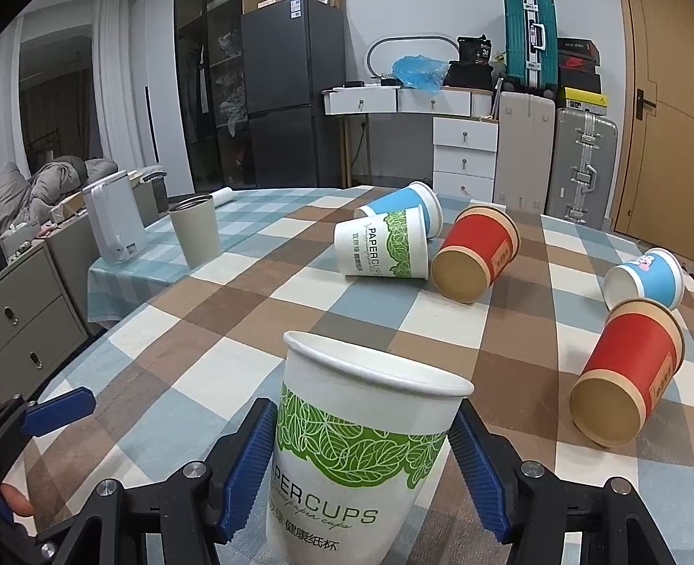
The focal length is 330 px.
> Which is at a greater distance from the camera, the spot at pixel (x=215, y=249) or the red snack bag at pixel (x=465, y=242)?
not found
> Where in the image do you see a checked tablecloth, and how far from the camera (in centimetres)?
(x=253, y=320), 30.1 centimetres
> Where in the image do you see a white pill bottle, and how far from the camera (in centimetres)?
white pill bottle not found
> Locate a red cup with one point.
(x=627, y=373)
